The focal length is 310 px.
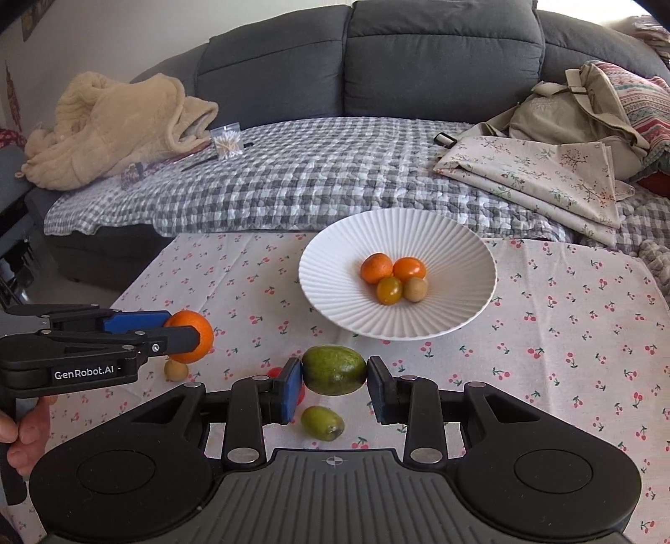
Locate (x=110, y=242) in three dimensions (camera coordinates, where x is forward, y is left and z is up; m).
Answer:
(0.695, 0.626, 0.131)

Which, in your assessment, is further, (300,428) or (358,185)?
(358,185)

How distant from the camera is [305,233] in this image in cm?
46.5

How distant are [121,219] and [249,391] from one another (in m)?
0.778

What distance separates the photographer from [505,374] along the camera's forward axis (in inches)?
9.95

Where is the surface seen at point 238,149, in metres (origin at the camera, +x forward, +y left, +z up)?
(0.664, 0.233, 0.333)

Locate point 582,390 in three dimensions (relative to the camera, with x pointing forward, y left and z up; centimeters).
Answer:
(21.5, -23.2, -9.5)

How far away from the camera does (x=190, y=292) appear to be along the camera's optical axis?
0.413 metres

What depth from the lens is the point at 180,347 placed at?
0.192 metres

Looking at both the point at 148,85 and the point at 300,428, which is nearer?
the point at 300,428

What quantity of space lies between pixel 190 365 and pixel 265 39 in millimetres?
1065

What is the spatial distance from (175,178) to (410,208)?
0.553 meters

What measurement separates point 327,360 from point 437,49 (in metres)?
0.893

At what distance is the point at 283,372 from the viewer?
0.116 metres

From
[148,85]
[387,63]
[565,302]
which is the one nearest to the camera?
[565,302]

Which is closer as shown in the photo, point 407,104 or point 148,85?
point 407,104

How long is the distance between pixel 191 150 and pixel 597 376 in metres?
1.129

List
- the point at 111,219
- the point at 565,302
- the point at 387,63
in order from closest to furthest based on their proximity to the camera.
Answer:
1. the point at 565,302
2. the point at 111,219
3. the point at 387,63

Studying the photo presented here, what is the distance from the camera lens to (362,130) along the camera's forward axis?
0.694 m

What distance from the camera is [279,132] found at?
0.783 meters

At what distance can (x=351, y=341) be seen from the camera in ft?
1.029

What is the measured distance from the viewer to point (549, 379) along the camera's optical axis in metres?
0.235

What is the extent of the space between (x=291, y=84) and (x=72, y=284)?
1413mm
